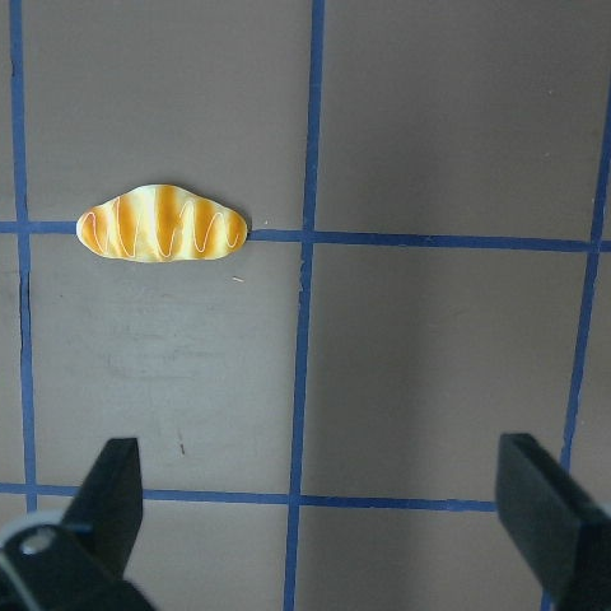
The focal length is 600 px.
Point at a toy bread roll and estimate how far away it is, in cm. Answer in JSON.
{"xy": [162, 225], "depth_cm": 48.8}
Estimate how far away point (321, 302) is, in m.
0.520
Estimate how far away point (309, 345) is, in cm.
52.7
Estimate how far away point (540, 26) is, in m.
0.477
